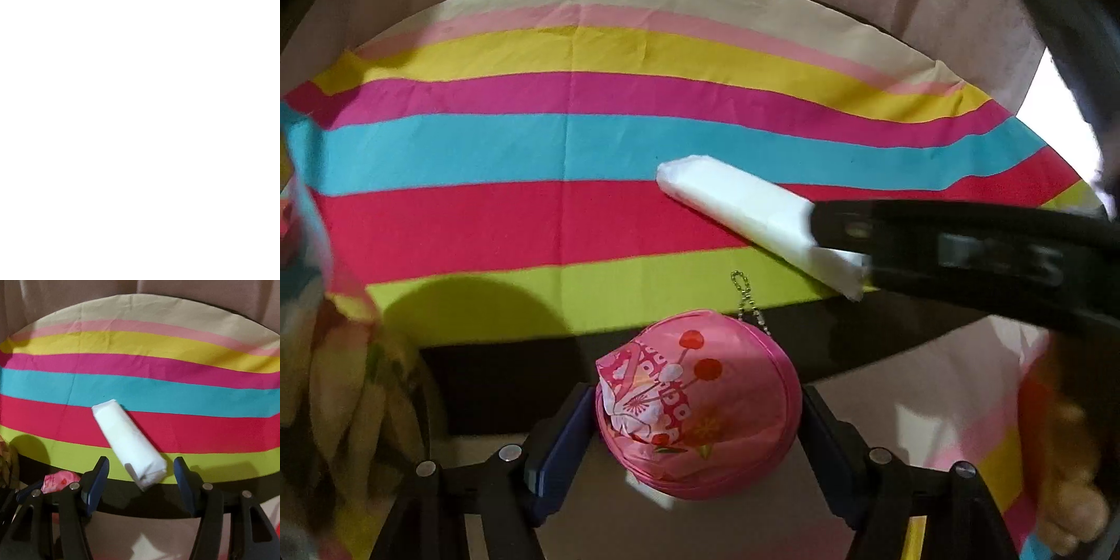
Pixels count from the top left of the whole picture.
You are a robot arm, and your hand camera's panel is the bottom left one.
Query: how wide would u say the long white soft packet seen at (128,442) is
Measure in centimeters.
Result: 4.1 centimeters
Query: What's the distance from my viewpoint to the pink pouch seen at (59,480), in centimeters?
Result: 13.8 centimeters
